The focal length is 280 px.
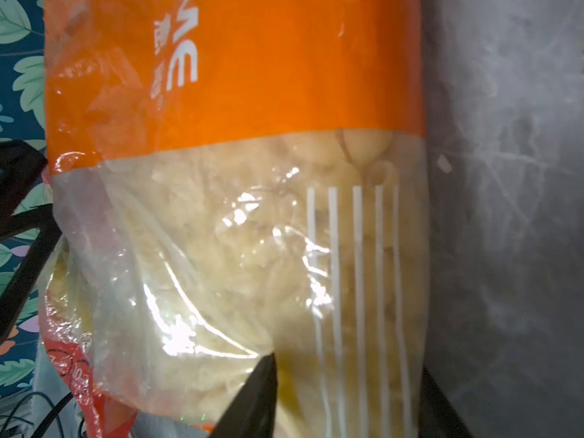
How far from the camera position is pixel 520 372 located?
7.4 centimetres

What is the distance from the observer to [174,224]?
0.326 feet

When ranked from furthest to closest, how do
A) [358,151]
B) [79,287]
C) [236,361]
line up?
[79,287]
[236,361]
[358,151]

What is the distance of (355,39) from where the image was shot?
64mm

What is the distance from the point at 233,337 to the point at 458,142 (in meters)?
0.089

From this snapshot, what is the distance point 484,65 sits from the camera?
0.246ft

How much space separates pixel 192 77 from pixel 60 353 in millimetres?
187

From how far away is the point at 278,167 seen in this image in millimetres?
73

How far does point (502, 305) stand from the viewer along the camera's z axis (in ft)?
0.250

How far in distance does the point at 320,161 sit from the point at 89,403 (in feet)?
0.659

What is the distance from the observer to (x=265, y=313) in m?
0.079

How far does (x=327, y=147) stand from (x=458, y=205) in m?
0.048

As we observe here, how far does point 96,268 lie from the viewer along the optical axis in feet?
0.458

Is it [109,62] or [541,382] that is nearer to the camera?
[541,382]

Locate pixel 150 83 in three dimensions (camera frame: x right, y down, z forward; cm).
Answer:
(-4.9, -4.5, 10.8)

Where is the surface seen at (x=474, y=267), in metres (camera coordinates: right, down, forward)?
(0.057, 0.014, 0.081)

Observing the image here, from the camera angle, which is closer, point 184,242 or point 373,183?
point 373,183

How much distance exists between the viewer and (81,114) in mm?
134

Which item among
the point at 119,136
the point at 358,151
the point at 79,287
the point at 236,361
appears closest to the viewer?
the point at 358,151

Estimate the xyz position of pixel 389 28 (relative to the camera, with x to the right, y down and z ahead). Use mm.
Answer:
(24, -44, 65)

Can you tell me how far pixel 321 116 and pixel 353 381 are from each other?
0.061 m
